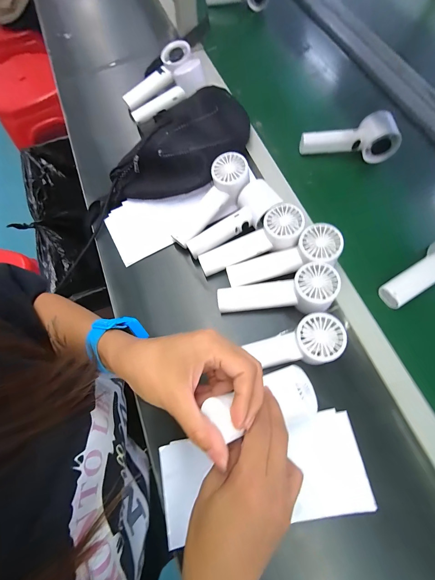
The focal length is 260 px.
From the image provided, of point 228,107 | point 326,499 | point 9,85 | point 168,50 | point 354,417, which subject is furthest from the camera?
point 9,85

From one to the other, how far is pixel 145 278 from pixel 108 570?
1.037 feet

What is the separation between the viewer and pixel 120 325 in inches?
10.07

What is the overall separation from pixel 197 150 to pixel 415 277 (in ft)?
1.229

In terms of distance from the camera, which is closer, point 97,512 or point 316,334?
point 97,512

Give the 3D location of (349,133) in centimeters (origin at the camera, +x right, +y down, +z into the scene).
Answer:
(22.0, -26.1, 43.2)

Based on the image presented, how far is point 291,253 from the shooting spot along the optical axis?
0.363m

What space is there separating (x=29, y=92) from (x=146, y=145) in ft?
3.463

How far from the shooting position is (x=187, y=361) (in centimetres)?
19.3

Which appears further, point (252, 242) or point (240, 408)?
point (252, 242)

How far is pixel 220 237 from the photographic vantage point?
0.387 metres

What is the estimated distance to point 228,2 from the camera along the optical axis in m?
0.652

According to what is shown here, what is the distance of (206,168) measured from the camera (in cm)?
42.3

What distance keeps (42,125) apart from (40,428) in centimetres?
134.0

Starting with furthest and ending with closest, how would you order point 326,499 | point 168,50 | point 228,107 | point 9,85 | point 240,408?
point 9,85 > point 168,50 > point 228,107 > point 326,499 > point 240,408

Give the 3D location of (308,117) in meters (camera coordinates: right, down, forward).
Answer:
(0.256, -0.487, 0.731)

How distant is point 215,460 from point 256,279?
23.5 centimetres

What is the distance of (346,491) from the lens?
287 mm

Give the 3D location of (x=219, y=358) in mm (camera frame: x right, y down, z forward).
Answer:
(1, 50, 190)

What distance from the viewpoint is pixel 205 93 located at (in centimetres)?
44.5

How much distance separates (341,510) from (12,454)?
0.321 meters

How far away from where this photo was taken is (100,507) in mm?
200

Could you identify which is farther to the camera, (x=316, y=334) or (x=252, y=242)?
(x=252, y=242)
